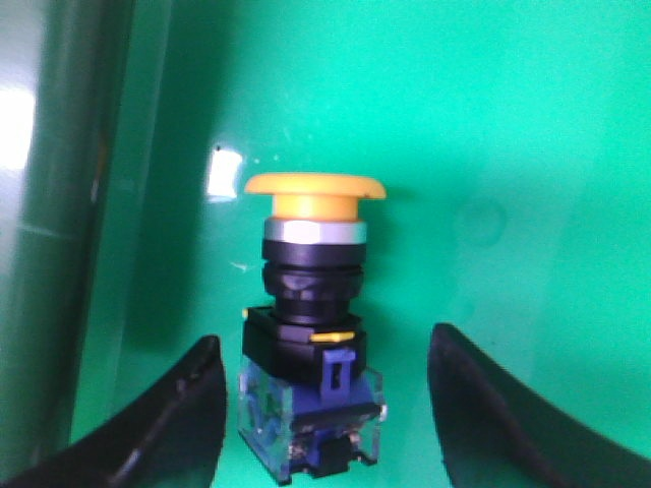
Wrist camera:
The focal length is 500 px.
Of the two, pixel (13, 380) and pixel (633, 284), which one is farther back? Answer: Pixel (633, 284).
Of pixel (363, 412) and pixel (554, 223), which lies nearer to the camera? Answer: Pixel (363, 412).
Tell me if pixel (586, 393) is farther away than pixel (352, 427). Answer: Yes.
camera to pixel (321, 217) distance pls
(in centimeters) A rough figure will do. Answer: 12 cm.
